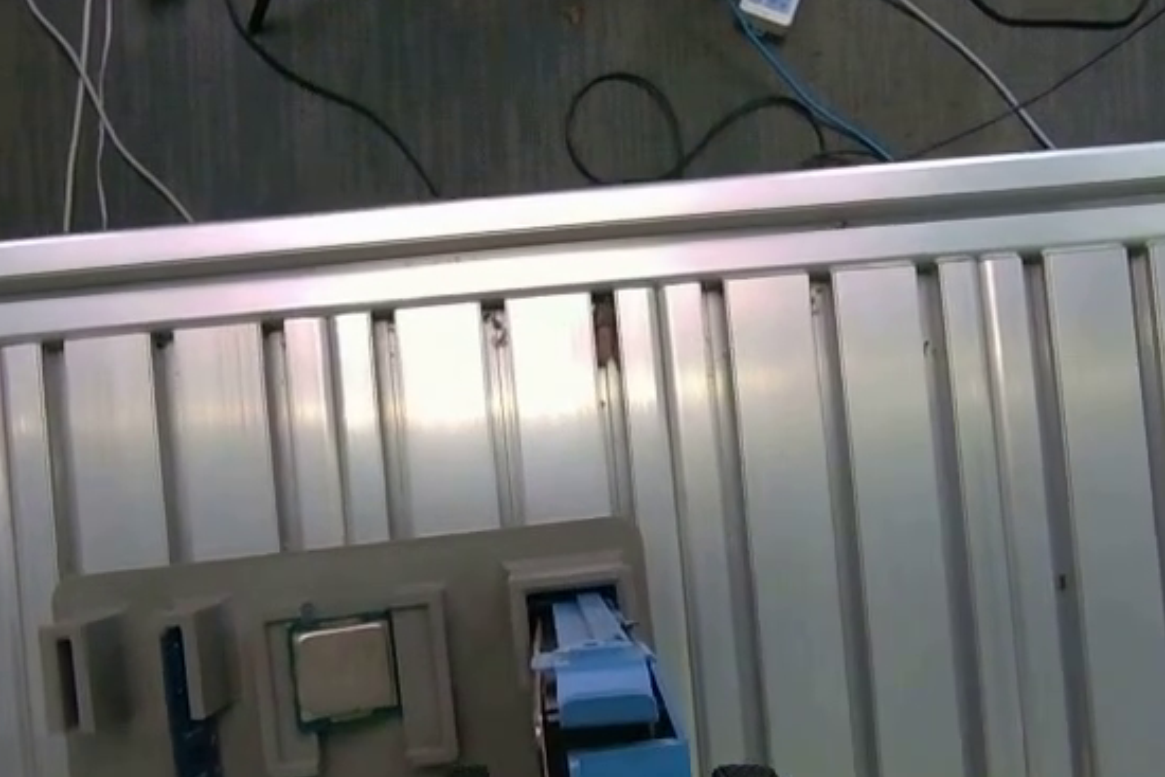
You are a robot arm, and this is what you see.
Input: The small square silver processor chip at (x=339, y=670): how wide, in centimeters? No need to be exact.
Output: 3 cm
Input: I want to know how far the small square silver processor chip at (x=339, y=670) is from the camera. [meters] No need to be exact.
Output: 0.28 m
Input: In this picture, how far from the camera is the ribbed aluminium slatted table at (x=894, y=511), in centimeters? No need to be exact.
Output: 31 cm
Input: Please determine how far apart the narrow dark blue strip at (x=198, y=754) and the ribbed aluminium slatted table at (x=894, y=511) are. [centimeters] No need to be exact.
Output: 26 cm
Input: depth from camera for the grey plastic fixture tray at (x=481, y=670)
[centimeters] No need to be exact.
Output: 29 cm
